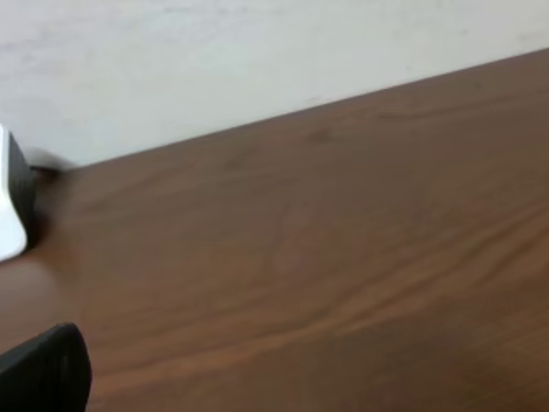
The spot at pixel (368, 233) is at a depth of 41 centimetres.
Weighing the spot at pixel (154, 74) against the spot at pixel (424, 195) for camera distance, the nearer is the spot at pixel (424, 195).
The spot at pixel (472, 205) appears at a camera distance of 40 centimetres.
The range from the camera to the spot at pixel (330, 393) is 30 centimetres.
